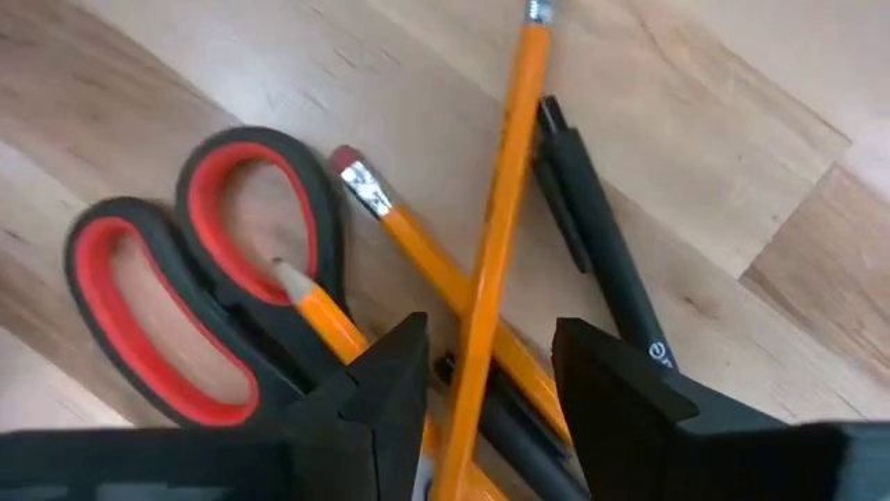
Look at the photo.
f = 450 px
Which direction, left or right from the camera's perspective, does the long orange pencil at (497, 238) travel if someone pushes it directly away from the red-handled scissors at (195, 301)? right
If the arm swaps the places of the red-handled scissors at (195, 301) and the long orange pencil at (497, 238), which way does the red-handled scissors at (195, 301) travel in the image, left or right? right
